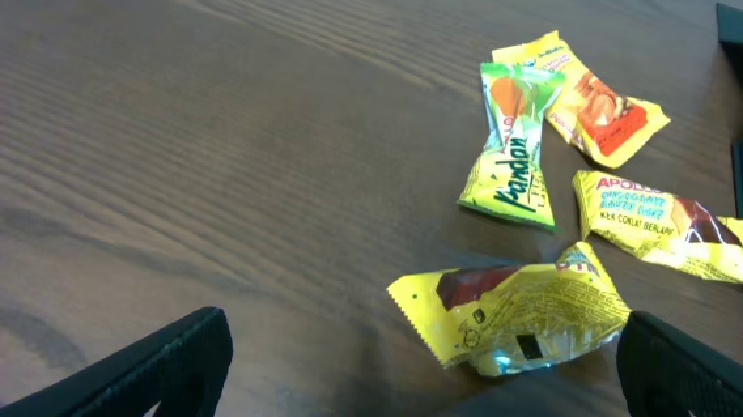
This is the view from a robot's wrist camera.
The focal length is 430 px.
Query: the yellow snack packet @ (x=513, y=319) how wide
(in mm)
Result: 46 mm
